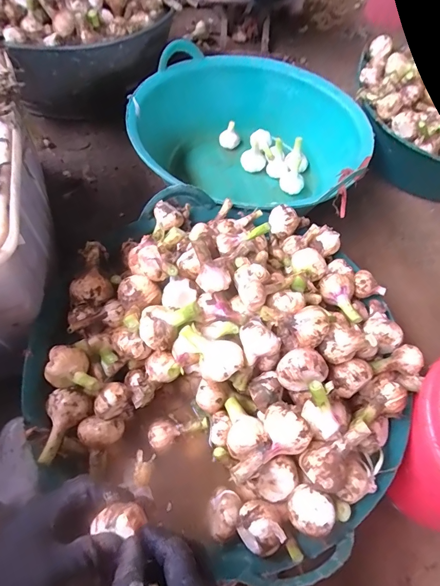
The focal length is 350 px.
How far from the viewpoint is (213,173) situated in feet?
3.153

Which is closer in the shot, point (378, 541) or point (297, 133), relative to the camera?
point (378, 541)

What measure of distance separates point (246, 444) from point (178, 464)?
0.110m

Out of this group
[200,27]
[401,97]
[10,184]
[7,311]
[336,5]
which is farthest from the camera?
[336,5]

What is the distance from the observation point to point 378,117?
808mm

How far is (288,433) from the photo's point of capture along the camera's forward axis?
39.5 centimetres

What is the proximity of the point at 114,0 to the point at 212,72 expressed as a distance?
0.294 m

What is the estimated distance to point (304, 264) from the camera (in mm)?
531

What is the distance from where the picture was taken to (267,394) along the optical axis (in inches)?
17.62

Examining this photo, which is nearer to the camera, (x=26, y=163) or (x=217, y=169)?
(x=26, y=163)

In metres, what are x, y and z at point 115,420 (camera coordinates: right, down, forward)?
(-0.133, 0.164, 0.453)

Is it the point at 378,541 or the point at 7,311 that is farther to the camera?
the point at 378,541

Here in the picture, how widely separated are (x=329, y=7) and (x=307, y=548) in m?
1.859

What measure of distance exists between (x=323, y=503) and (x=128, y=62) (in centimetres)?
110.3

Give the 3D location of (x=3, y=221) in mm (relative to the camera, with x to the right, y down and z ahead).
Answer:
(-220, -72, 359)

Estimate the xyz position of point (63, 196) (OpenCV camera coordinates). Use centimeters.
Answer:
(-39.5, -24.3, 89.0)

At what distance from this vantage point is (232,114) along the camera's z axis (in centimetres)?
100.5

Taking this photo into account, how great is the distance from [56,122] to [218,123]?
509 millimetres

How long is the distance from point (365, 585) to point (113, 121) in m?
1.200

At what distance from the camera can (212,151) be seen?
998 millimetres

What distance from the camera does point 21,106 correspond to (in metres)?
0.473

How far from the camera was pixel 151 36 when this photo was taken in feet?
3.103

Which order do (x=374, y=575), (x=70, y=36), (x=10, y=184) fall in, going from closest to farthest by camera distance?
(x=10, y=184)
(x=374, y=575)
(x=70, y=36)
